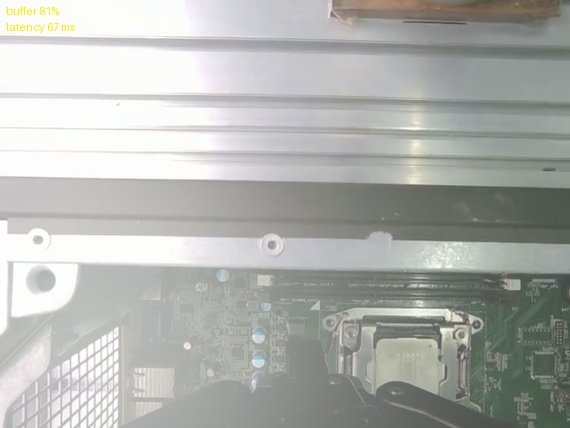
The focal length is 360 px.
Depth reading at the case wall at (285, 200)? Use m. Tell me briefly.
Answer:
Looks like 0.074 m.
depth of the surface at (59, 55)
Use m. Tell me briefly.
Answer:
Around 0.246 m.
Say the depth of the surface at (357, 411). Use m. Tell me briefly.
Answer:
Its depth is about 0.093 m.
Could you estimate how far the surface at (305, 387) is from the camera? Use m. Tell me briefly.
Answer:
About 0.107 m from the camera.
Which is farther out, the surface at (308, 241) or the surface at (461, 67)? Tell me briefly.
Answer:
The surface at (461, 67) is further away.
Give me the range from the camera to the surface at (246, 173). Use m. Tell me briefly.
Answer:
About 0.251 m from the camera.
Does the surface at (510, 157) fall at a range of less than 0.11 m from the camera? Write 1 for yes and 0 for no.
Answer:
0
